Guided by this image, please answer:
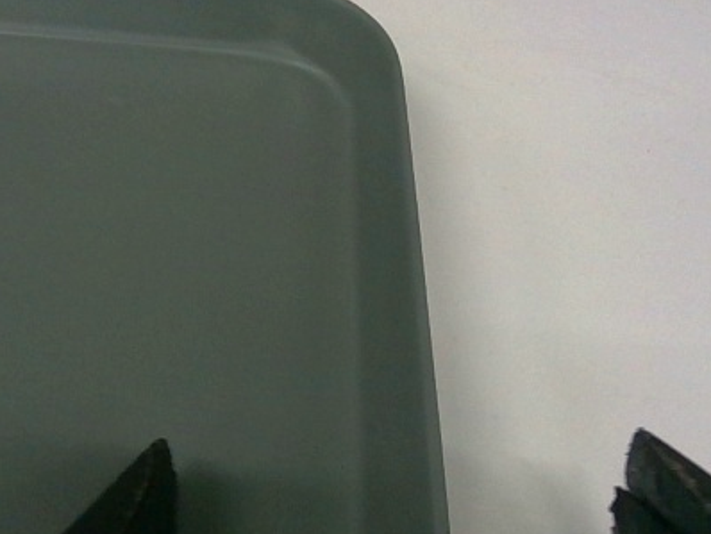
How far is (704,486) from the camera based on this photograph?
0.085m

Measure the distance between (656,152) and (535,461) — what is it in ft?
0.321

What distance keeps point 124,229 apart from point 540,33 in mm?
137

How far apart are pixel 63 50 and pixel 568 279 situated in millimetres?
125

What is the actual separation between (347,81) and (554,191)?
0.176 ft

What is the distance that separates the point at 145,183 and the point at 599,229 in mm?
98

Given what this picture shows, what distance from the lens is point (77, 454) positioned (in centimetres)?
10.5

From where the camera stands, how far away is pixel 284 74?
6.66 inches

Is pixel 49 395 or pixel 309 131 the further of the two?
pixel 309 131

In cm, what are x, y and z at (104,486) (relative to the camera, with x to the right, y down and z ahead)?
(-3.7, 3.2, 10.2)

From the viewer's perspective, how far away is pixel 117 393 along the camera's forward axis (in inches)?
4.41

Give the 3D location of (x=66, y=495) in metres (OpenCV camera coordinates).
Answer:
(-0.042, 0.034, 0.102)

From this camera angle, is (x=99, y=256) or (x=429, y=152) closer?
(x=99, y=256)

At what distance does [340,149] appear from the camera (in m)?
0.156

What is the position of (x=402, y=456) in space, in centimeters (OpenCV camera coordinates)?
(0.7, 2.8, 10.6)

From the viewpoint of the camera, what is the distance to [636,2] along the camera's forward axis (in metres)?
0.228

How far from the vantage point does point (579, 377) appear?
13.2 cm

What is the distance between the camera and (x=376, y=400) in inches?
4.48

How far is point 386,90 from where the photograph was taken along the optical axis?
153 mm

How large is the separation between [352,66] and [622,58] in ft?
0.289

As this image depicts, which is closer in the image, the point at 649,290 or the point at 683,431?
the point at 683,431
